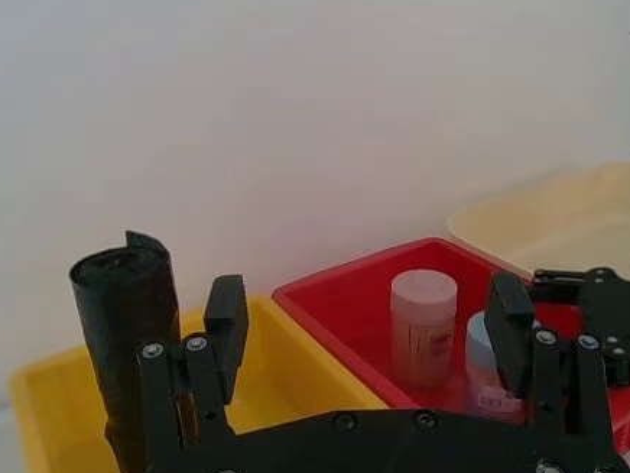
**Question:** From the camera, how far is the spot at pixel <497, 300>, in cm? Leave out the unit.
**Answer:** 16

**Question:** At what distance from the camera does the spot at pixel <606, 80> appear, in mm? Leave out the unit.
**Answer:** 709

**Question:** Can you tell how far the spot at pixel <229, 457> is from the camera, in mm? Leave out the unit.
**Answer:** 108

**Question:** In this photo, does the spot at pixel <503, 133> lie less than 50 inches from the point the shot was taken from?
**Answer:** yes

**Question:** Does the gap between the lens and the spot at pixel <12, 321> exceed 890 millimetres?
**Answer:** no

